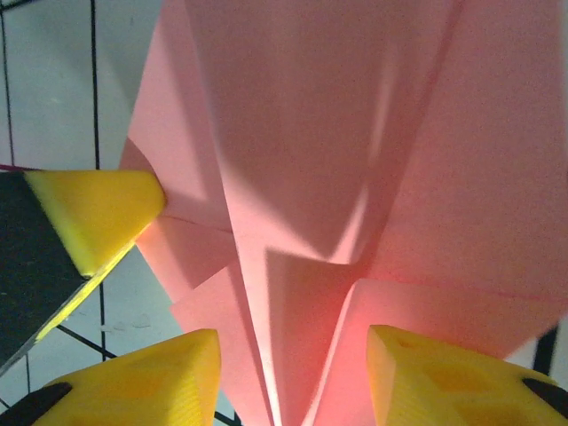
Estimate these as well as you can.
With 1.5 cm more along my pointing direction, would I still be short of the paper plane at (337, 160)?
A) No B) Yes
B
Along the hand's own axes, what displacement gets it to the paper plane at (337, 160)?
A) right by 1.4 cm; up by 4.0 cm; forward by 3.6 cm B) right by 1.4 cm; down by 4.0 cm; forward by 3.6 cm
A
